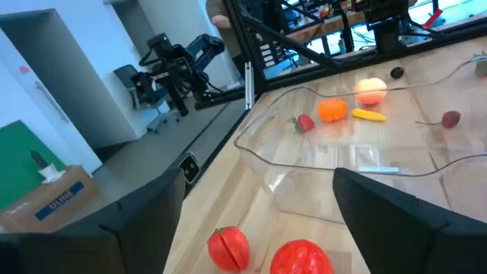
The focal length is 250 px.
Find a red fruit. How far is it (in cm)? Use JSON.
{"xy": [229, 247], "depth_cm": 25.8}
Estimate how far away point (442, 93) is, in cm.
40.2
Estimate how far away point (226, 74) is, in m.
3.48
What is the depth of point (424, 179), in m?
0.28
